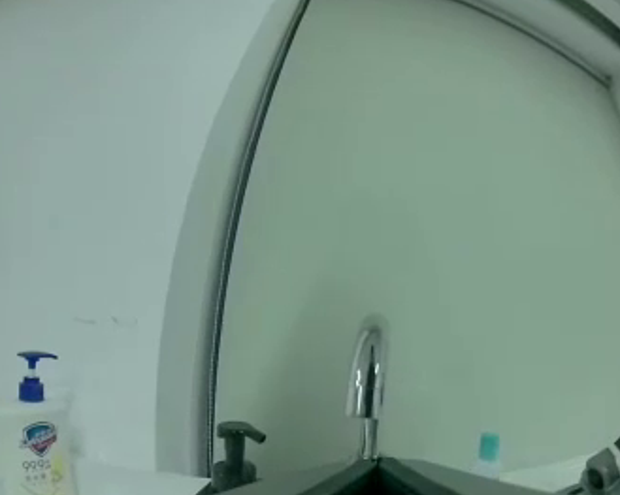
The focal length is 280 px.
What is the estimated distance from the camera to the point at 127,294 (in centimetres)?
36.4

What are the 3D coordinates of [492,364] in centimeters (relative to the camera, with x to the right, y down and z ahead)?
(41.0, 25.1, 51.2)

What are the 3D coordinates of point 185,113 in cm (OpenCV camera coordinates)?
(-20.7, -22.5, 46.9)

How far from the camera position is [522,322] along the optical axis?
0.550 m

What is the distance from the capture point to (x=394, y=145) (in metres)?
0.673

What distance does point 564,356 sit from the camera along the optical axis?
1.733 feet

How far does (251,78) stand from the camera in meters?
0.608

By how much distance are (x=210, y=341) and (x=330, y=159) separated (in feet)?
1.477

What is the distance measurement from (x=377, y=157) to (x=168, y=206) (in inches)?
17.89

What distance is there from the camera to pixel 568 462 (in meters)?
0.258

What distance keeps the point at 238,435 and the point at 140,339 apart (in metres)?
0.198

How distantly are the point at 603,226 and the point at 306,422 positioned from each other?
112.9 centimetres

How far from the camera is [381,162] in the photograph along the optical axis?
25.69 inches

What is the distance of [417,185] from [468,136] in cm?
25.7

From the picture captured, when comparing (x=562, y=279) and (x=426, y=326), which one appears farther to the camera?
(x=562, y=279)

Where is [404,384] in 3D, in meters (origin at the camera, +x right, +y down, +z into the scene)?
(0.181, 0.268, 0.489)

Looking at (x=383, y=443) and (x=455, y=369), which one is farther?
(x=455, y=369)

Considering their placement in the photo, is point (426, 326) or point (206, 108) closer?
point (206, 108)

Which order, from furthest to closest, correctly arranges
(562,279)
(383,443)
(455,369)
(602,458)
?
(562,279)
(455,369)
(383,443)
(602,458)

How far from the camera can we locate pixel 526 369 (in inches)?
20.12

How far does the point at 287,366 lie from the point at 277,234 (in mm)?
253

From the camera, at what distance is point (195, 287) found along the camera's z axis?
1.496ft

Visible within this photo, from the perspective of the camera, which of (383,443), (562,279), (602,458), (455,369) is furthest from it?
(562,279)
